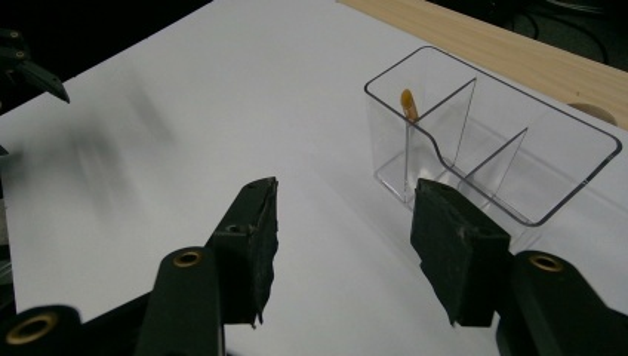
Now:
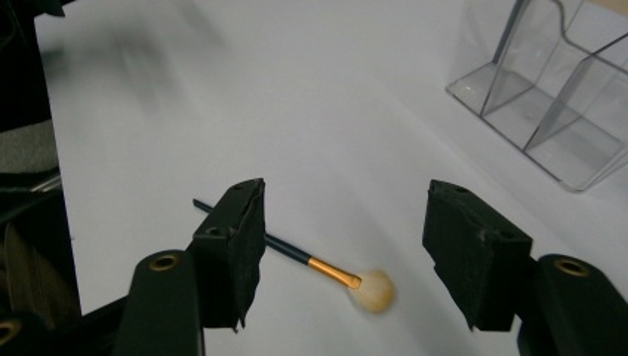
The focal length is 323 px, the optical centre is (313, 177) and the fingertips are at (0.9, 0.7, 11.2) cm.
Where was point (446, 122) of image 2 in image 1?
[375, 210]
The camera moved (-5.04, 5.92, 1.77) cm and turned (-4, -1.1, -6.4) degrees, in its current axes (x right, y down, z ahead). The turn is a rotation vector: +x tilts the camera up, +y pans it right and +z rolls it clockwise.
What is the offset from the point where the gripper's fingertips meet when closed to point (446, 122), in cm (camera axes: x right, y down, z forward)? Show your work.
Match in image 1: (375, 210)
Lens distortion: small
Without the rotation = (375, 210) rotated by (4, 1.1, 6.4) degrees = (378, 194)
Disparity in y = 194 - 122 = 72 px
Pixels from centre = 194 - 177 = 17 px
Depth = (focal length · move down - pixels from centre · move ahead) / disparity = (323 · 5.92 - 17 · 1.77) / 72 = (1912.16 - 30.09) / 72 = 1882.07 / 72 = 26.1 cm
Right of the camera = (x - centre x) · depth / focal length = (446 - 313) · 26.1 / 323 = 10.7 cm
Down from the camera = (y - centre y) · depth / focal length = (122 - 177) · 26.1 / 323 = -4.4 cm
Offset = (right, down, depth) - fingertips = (10.7, -4.4, 26.1) - (0.9, 0.7, 11.2) = (9.8, -5.1, 14.9) cm
Would the fingertips close on that exact spot? no
